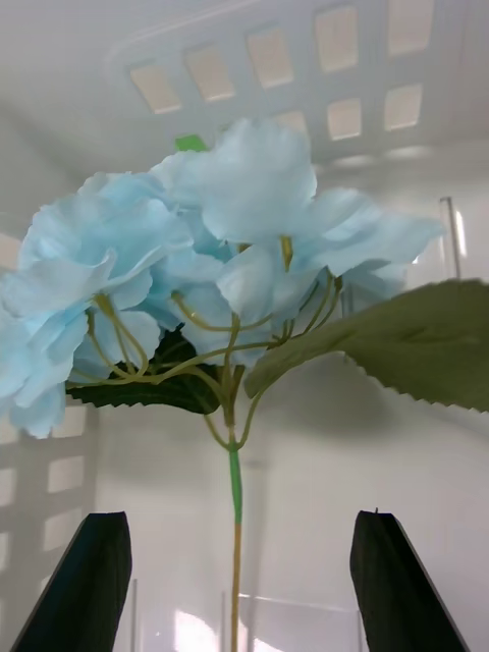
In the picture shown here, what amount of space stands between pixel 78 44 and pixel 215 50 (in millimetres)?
51

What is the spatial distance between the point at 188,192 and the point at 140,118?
0.244ft

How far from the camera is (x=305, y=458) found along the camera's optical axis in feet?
0.613

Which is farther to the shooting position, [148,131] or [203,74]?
[148,131]

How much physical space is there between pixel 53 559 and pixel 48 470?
0.043 meters

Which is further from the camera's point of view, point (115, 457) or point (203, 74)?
point (115, 457)

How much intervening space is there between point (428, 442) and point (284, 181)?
0.414 feet

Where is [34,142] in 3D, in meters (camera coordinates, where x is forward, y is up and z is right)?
(0.193, 0.090, -0.101)

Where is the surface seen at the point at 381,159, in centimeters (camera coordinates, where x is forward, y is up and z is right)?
(19.3, 8.1, 6.7)

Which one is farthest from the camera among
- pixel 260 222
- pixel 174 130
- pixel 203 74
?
pixel 174 130

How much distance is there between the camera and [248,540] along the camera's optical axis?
18.8 cm

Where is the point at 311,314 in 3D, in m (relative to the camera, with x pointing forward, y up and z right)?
(0.192, 0.006, 0.033)

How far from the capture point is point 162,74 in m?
0.159

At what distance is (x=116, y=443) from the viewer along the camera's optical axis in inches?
8.52

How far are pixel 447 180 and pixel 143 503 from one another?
0.219m

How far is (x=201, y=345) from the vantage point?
0.164 m

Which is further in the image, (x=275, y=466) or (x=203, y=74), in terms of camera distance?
(x=275, y=466)

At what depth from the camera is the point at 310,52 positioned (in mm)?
148

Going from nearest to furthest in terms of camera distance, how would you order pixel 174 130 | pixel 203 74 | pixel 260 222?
pixel 260 222 < pixel 203 74 < pixel 174 130

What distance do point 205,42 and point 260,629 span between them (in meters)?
0.245

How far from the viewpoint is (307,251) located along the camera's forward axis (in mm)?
143

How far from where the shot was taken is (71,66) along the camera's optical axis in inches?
6.14

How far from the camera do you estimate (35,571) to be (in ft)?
0.590
